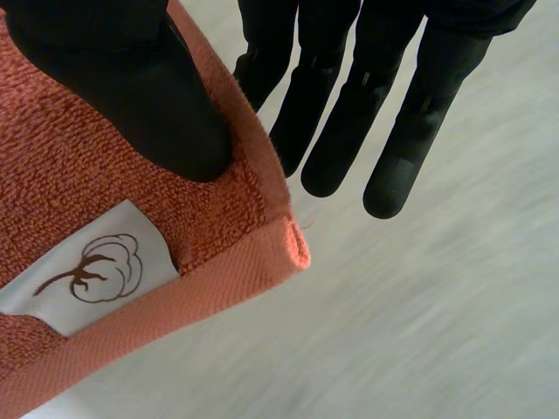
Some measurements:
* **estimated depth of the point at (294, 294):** 19.8 inches
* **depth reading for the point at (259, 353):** 19.7 inches
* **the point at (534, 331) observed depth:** 21.8 inches
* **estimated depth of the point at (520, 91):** 21.8 inches
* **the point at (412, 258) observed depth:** 20.8 inches
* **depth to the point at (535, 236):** 21.9 inches
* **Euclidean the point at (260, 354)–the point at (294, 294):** 4.0 inches
